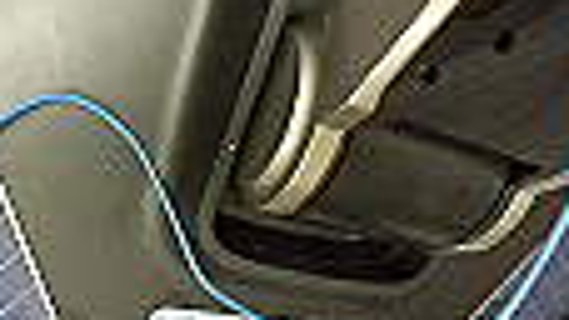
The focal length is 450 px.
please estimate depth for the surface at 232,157 28.0 cm, roughly.
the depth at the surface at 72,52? The camera is 25.9 cm from the surface at 72,52.
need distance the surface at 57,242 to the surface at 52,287 Estimated: 3.2 cm.
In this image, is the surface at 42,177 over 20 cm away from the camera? Yep.
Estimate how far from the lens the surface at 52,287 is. Approximately 27.8 cm.
